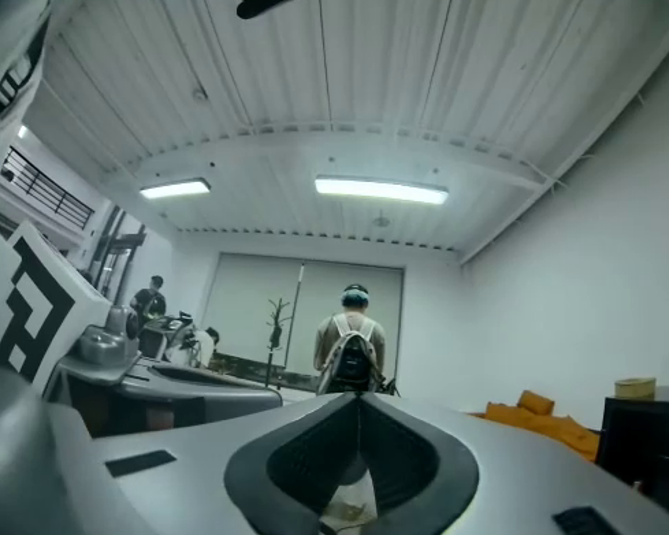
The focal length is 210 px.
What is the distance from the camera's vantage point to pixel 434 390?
7.648 feet

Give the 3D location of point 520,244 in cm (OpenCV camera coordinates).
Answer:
(192.0, -30.0, 166.3)

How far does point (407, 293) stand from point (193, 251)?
3.735 metres

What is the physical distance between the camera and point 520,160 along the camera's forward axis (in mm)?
1322

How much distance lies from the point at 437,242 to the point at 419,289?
74.5 centimetres

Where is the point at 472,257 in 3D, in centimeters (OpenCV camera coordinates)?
(203.0, -18.4, 266.6)

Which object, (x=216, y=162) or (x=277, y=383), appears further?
(x=277, y=383)

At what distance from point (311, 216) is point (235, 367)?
2.448 meters

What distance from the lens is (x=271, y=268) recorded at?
324.1 cm

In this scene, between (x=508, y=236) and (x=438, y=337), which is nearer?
(x=508, y=236)

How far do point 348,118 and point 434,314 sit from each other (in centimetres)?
256.5

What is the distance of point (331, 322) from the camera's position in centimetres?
118.7

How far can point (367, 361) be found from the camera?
0.990 meters

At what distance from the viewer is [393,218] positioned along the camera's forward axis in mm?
2534

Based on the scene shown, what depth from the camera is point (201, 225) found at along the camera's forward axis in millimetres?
3397

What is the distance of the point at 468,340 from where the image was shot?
8.037 ft

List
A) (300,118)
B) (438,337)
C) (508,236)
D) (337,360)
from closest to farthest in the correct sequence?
1. (337,360)
2. (300,118)
3. (508,236)
4. (438,337)

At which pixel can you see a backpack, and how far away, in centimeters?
[350,349], 101.2 centimeters
